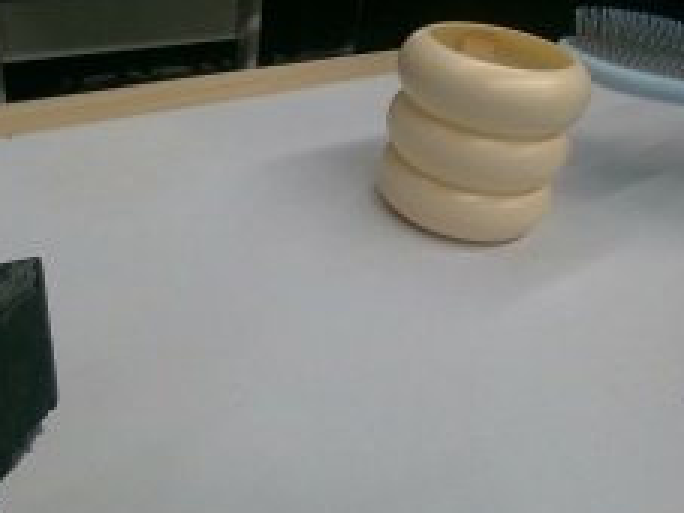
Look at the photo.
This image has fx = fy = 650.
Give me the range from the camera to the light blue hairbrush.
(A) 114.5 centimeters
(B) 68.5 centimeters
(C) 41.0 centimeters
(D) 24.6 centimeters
C
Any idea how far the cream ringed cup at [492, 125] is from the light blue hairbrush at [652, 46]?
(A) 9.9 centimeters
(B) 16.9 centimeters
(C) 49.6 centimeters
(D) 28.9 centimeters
B
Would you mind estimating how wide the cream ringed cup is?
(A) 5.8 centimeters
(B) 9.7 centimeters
B
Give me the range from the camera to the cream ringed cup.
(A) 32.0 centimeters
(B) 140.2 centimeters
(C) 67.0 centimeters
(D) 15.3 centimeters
A
